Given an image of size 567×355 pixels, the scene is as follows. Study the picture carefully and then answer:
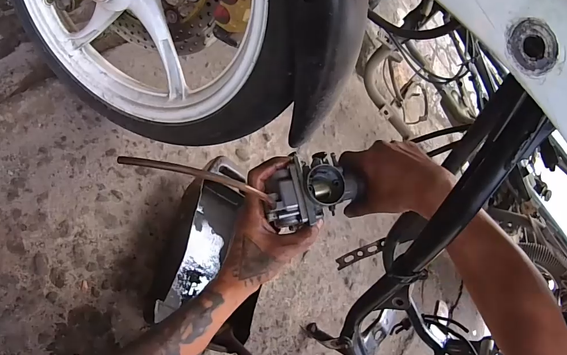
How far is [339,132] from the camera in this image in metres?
1.036

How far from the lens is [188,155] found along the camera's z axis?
0.691 metres

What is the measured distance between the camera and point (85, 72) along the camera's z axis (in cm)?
50.7

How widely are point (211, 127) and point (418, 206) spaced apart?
0.883 feet

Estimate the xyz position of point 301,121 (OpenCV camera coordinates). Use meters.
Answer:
(0.019, -0.058, 0.360)

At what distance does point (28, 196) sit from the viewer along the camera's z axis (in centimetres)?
45.9

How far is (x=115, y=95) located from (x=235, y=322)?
1.426 ft

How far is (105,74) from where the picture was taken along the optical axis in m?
0.512

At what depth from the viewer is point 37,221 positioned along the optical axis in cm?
45.9

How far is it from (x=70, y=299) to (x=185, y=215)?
24.3 centimetres

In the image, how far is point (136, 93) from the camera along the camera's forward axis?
514 millimetres

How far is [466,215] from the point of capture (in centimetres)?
24.8

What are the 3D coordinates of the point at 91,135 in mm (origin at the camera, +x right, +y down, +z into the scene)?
(-345, -81, 563)

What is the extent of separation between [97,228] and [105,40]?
0.412m

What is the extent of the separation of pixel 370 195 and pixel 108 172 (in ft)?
1.469

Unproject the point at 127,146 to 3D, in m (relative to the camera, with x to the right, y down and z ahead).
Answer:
(-0.288, -0.060, 0.607)

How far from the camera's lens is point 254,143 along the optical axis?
81.0 centimetres

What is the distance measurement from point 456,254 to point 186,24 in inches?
17.30
